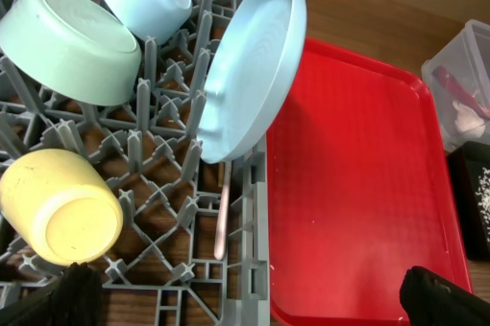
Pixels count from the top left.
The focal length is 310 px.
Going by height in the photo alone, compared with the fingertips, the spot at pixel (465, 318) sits lower.
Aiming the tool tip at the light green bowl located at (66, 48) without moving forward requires 14.7 cm left and 5.4 cm up.
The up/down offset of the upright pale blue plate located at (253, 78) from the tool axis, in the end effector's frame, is 1.9 cm up.
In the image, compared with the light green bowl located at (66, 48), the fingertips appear lower.
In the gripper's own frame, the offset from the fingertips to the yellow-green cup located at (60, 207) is 12.2 cm left, 3.4 cm down and 9.5 cm forward.
